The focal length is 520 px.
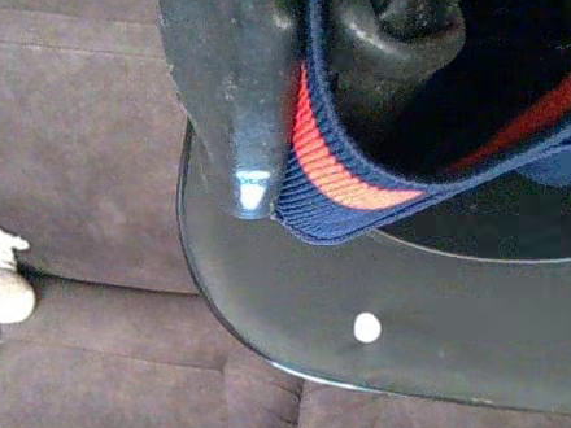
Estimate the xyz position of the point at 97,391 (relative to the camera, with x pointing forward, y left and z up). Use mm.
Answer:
(889, 327, -309)

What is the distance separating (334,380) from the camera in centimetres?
38.9

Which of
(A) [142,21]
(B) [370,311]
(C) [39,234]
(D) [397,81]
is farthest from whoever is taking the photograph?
(C) [39,234]

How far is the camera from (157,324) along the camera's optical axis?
917mm

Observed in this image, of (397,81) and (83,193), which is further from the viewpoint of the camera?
(83,193)

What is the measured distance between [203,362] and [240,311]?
567mm

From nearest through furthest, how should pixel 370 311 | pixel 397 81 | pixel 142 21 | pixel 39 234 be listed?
pixel 397 81, pixel 370 311, pixel 142 21, pixel 39 234

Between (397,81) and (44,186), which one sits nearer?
(397,81)

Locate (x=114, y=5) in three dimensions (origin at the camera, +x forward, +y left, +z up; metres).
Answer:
(0.636, 0.205, 0.250)

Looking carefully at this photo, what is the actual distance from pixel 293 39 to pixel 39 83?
25.14 inches

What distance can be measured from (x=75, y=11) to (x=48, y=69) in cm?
7.9

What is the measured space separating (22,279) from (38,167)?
296 mm

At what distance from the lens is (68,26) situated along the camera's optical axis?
0.608m

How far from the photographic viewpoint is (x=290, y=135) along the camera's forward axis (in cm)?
6.6

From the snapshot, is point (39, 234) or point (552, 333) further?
point (39, 234)

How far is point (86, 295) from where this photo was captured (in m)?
0.925

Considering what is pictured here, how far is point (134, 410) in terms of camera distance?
889 millimetres

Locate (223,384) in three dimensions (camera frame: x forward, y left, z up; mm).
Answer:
(903, 108, -299)

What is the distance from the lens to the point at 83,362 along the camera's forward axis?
893 millimetres

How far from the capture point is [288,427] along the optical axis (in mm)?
910

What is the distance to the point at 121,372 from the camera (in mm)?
894

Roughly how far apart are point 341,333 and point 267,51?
0.344 m

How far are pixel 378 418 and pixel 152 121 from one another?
0.626 m
